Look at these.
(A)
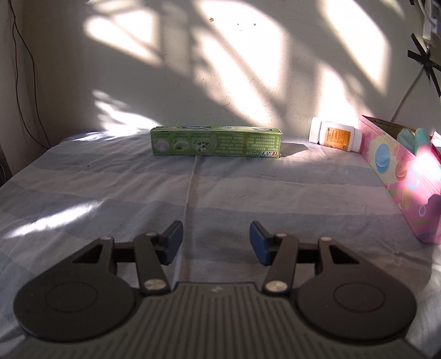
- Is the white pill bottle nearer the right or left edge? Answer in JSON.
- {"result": "right"}
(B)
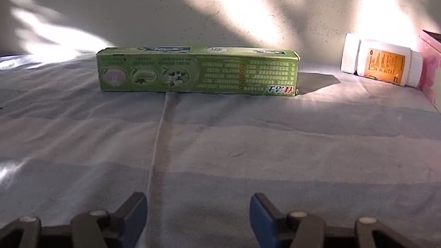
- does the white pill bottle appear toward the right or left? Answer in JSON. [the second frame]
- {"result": "right"}
